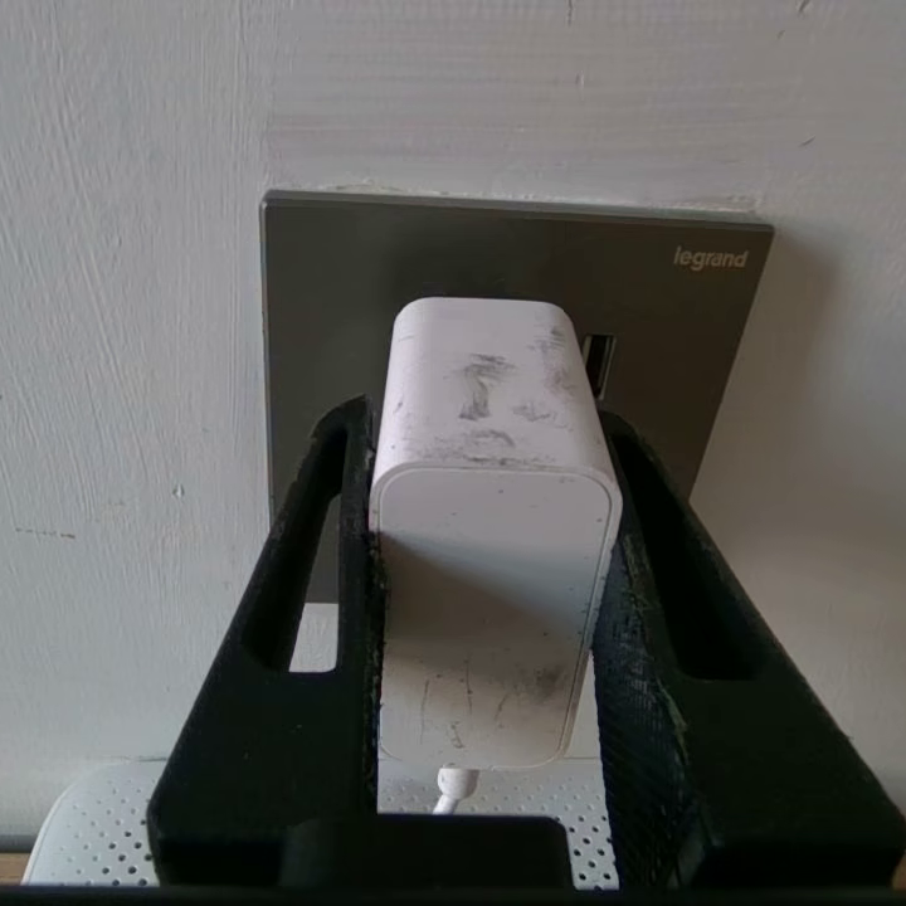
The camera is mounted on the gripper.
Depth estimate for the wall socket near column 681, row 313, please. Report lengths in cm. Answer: around 14.8 centimetres
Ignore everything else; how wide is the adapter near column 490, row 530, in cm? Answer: around 3.0 centimetres
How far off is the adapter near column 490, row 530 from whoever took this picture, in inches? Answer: around 3.9 inches
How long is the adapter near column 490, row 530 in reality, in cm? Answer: around 7.2 centimetres
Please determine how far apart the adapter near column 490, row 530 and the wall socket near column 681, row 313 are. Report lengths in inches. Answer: around 2.8 inches
